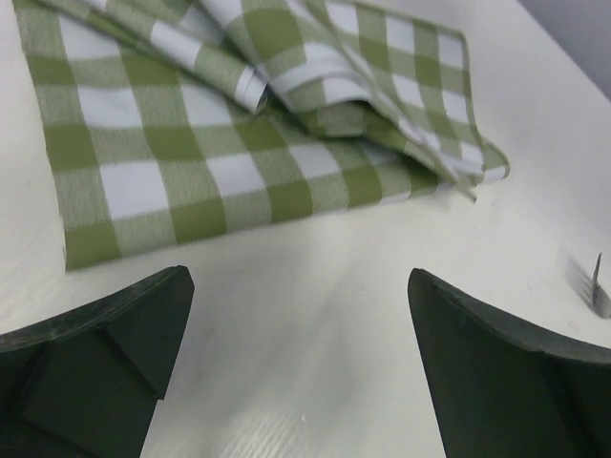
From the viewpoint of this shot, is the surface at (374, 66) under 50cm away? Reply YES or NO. YES
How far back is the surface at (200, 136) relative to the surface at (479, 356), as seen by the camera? about 11.3cm
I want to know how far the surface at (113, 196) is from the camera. about 17.5cm
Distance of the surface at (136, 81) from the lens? about 19.5cm
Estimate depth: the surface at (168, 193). about 18.5cm
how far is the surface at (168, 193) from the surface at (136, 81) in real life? about 6.4cm
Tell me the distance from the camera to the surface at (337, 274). about 21.1cm
